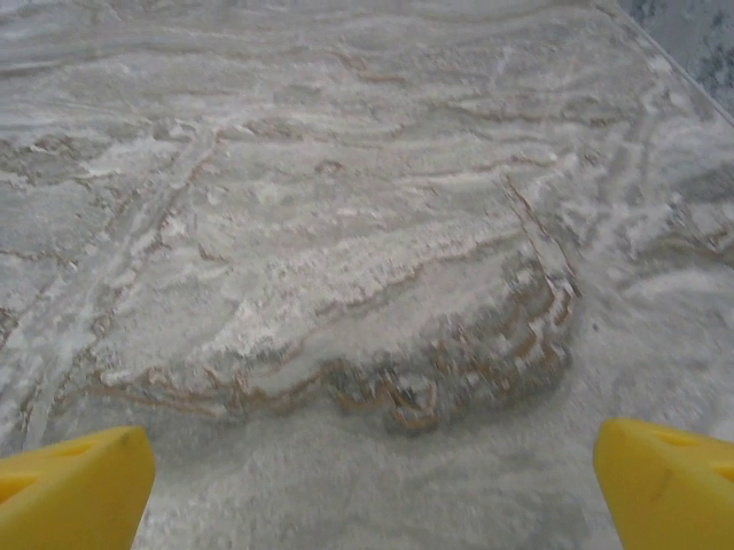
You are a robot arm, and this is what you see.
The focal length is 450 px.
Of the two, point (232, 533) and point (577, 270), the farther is point (577, 270).
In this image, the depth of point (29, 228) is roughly 22.9 centimeters.
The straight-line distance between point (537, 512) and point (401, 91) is 23.9 centimeters.
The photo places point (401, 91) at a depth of 28.1 centimeters.
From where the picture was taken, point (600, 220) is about 21.8 centimeters away.
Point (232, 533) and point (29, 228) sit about 19.0 centimeters from each other.
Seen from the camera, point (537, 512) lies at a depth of 14.3 centimeters.
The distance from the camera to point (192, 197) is 23.9 centimeters.
